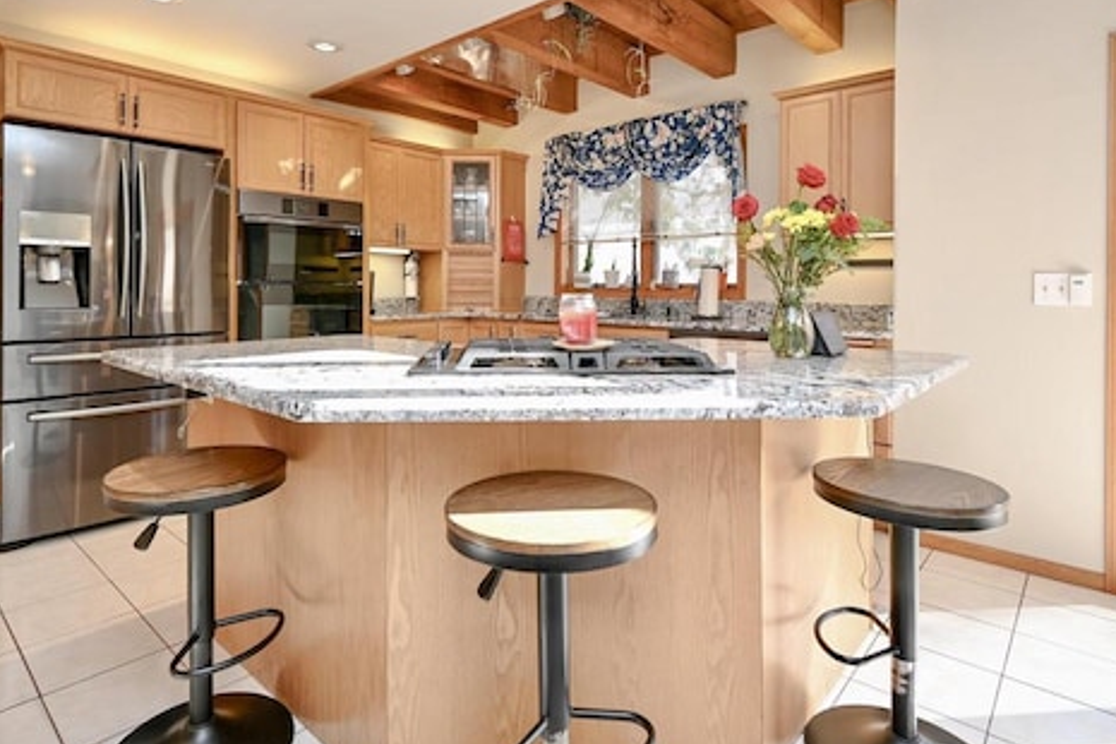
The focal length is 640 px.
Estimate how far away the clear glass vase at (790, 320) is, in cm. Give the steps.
Opposite edges: (790, 290), (790, 359)
Actual size ≈ 19.3 cm
Size in pixels = 359 − 290 = 69 px
Distance from the camera = focal length × actual size / size in pixels = 640 × 19.3 / 69 = 179.0 cm
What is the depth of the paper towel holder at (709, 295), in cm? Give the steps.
Opposite edges: (711, 264), (707, 319)
Actual size ≈ 35.0 cm
Size in pixels = √((711 − 707)² + (319 − 264)²) = 55 px
Distance from the camera = focal length × actual size / size in pixels = 640 × 35.0 / 55 = 407.3 cm
